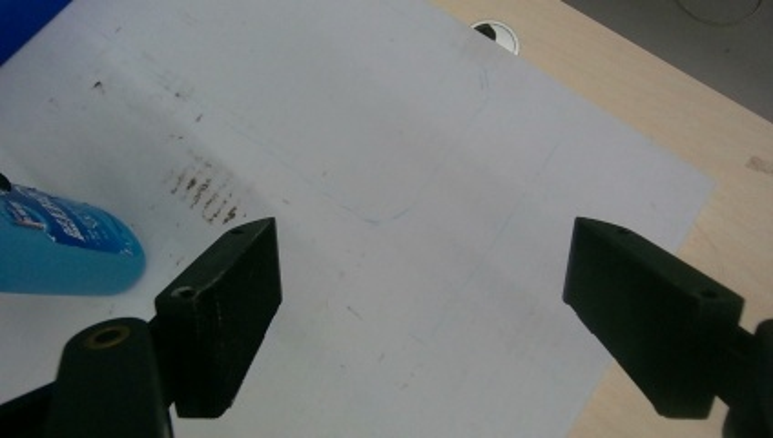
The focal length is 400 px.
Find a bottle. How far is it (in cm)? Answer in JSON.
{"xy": [64, 256], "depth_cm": 24.3}
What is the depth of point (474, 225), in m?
0.326
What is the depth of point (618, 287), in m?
0.085
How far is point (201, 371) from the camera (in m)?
0.070
